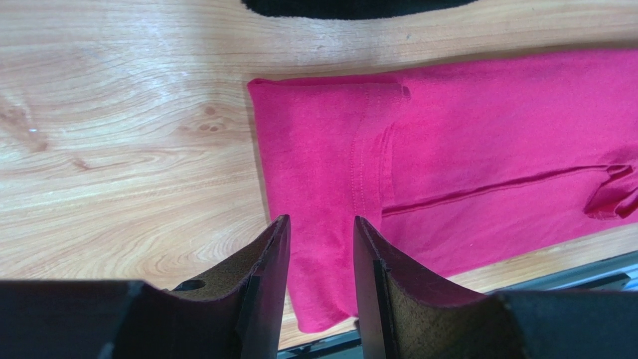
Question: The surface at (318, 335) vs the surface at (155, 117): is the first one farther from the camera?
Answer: Yes.

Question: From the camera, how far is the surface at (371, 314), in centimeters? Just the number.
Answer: 9

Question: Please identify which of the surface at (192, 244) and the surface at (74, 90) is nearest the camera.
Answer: surface at (74, 90)

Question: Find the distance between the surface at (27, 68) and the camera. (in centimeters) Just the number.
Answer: 15

